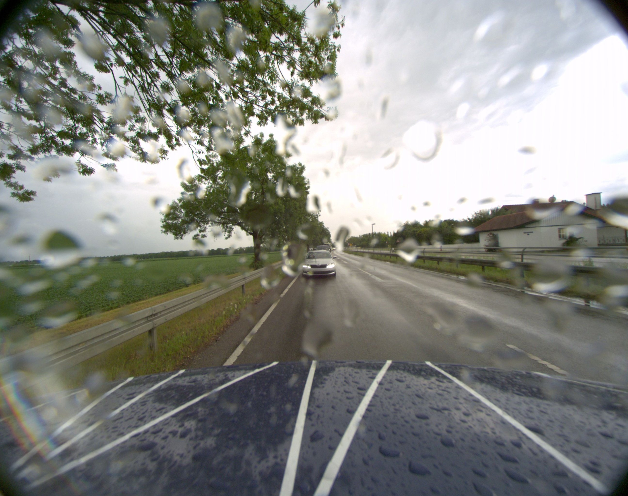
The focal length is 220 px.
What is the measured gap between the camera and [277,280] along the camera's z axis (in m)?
10.9

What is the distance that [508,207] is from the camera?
3590 centimetres

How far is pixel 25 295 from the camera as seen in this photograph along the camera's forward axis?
17.3 metres

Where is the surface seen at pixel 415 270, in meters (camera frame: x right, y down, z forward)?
(6.37, 1.27, 14.06)

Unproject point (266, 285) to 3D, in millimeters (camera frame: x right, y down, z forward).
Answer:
(-2080, 1522, 9493)

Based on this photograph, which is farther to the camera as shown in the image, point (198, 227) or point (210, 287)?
point (198, 227)

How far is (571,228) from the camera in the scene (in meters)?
23.0

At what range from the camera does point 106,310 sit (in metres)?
11.4

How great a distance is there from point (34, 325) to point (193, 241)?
11.8 meters

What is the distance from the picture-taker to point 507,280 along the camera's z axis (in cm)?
865

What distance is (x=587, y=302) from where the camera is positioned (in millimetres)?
5639

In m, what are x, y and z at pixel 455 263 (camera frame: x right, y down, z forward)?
(7.59, 0.73, 11.95)

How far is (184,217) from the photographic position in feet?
56.2

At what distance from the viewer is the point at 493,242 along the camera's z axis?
2737 centimetres

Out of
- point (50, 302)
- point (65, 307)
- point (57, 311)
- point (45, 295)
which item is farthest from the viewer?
point (45, 295)

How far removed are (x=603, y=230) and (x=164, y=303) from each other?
47.9 meters

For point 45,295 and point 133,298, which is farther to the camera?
point 45,295

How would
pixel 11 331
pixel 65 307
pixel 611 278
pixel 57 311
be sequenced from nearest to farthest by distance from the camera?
1. pixel 611 278
2. pixel 11 331
3. pixel 57 311
4. pixel 65 307

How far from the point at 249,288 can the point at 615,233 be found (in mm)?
43359

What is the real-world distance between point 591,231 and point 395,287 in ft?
97.7

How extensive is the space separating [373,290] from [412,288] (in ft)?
4.99

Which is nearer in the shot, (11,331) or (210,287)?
(11,331)

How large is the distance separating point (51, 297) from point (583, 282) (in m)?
28.1
